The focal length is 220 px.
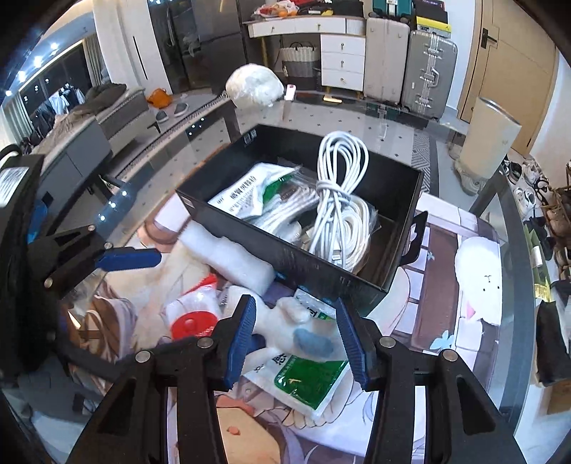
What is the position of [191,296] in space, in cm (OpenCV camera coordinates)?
(-8.6, 4.0, 16.2)

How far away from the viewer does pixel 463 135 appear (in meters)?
0.34

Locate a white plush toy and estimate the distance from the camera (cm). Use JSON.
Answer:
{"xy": [286, 321], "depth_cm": 13.7}

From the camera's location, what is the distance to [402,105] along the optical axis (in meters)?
1.23

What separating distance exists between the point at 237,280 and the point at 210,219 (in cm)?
5.2

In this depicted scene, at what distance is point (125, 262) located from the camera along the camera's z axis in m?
0.13

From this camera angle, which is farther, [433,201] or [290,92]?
[290,92]

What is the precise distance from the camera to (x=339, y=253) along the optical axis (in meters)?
0.15

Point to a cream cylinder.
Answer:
[489,139]

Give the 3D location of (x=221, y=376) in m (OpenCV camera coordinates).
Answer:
(-0.025, 0.044, 0.062)

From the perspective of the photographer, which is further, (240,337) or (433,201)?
(433,201)

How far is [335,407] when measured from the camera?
130mm

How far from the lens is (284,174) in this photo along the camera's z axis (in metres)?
0.19

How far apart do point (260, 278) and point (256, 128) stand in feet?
0.52

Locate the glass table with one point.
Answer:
[357, 121]

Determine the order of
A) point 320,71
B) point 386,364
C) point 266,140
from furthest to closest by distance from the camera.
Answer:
point 320,71 → point 266,140 → point 386,364

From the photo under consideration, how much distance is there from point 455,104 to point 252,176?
220.2 centimetres

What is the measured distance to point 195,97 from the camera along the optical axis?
179.8cm

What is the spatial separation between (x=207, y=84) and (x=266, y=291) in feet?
8.61

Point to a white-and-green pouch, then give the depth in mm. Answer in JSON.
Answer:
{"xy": [303, 378], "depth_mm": 139}

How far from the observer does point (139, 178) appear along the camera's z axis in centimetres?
32.5
